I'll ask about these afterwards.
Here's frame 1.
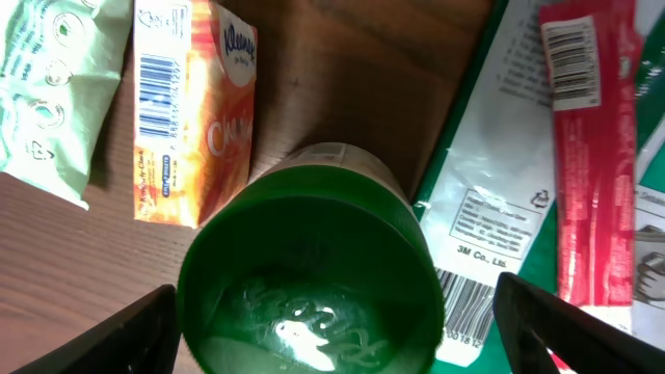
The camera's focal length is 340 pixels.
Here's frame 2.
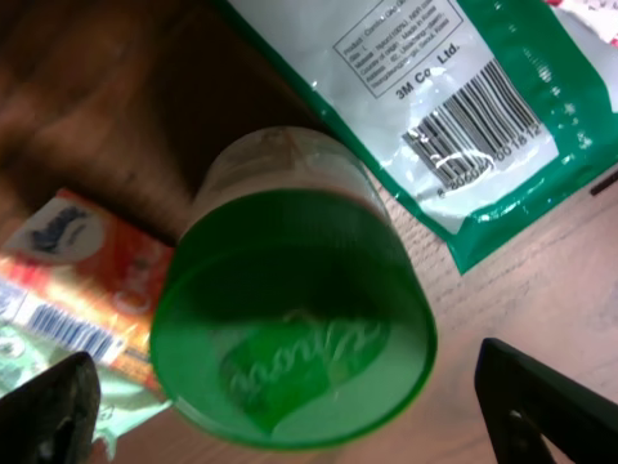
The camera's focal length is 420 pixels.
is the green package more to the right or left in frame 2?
Right.
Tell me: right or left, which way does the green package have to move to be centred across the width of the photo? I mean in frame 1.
Right.
